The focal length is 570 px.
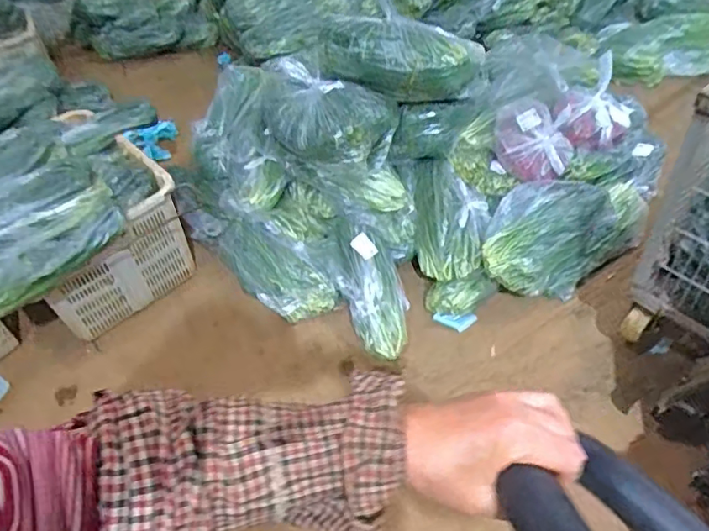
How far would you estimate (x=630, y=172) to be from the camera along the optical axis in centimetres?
183.7

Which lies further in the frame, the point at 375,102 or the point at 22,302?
the point at 375,102

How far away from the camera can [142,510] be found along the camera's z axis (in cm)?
28.8

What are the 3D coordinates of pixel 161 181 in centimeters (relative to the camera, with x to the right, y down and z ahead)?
(-60.4, -26.2, 177.5)

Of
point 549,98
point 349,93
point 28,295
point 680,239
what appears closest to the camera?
point 680,239

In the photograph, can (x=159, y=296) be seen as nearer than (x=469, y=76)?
No

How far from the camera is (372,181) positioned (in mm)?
1738

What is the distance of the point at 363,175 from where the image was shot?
67.72 inches

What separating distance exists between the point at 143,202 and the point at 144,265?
0.207 meters

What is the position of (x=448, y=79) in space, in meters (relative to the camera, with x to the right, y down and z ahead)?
(0.269, -0.535, 1.627)

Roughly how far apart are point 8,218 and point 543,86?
67.53 inches

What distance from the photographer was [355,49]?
71.80 inches

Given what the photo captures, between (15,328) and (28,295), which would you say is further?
(15,328)

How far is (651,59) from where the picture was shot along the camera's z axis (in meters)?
2.413

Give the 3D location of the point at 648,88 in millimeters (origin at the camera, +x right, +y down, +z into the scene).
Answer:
(1299, -782, 2505)

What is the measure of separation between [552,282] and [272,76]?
1.255 m

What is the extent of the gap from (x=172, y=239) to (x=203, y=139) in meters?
0.526

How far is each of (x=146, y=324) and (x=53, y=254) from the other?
0.483 metres

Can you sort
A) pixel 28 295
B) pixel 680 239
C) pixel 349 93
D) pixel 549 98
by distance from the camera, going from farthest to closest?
pixel 549 98
pixel 349 93
pixel 28 295
pixel 680 239

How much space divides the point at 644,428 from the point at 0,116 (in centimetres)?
269.9

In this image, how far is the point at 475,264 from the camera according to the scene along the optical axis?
161.1cm

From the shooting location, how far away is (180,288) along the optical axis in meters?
1.871

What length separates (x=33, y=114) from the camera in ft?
7.946
